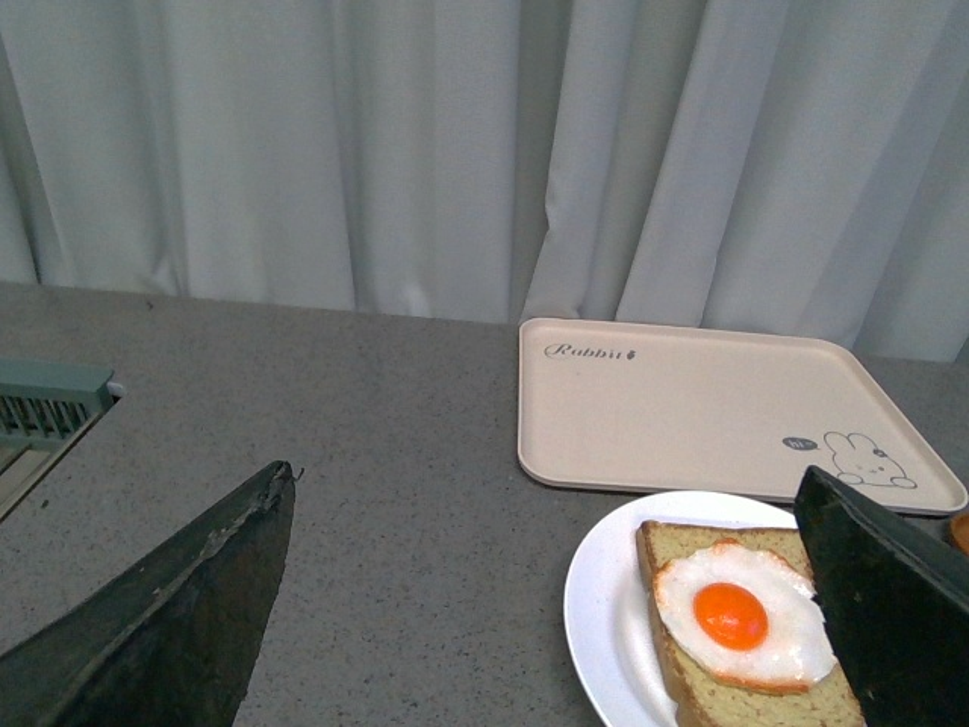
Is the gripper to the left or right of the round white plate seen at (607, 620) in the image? left
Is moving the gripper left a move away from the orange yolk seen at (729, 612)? Yes
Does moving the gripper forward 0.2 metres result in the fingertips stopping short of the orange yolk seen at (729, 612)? No
